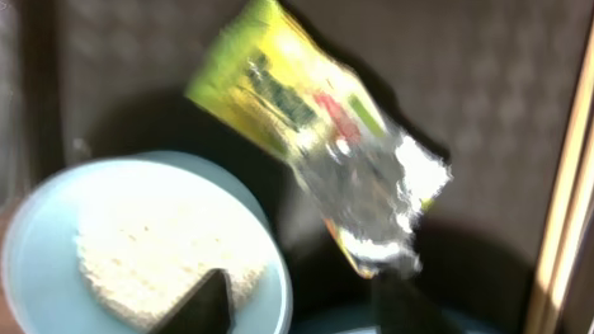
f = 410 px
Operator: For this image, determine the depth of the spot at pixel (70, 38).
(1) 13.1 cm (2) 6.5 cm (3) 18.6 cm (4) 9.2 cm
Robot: (3) 18.6 cm
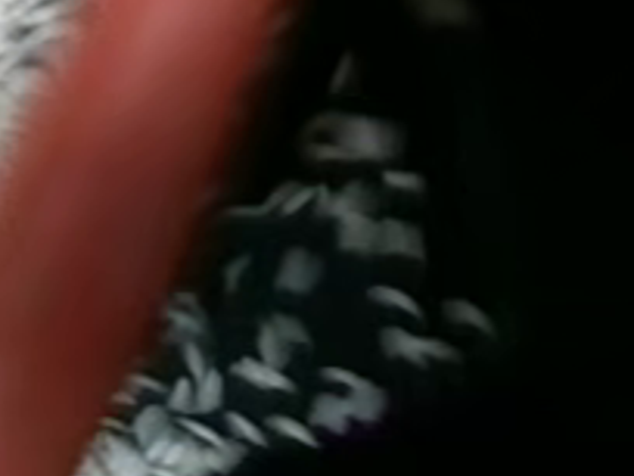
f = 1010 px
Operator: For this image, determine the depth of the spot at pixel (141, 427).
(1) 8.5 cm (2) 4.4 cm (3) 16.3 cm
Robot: (3) 16.3 cm
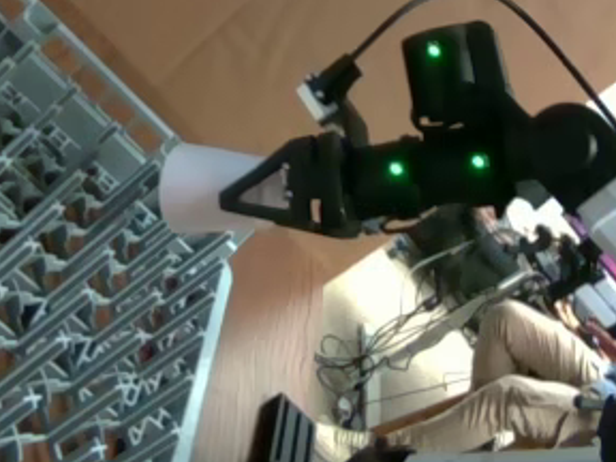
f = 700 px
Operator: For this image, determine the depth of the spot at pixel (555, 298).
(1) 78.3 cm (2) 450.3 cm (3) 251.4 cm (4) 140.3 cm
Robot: (3) 251.4 cm
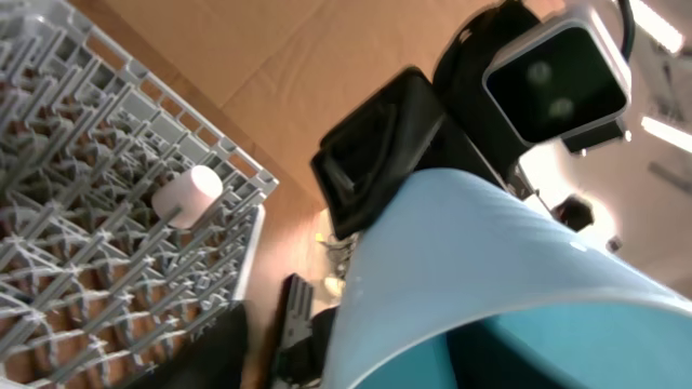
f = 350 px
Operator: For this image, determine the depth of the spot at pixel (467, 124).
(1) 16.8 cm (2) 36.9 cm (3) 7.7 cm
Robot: (1) 16.8 cm
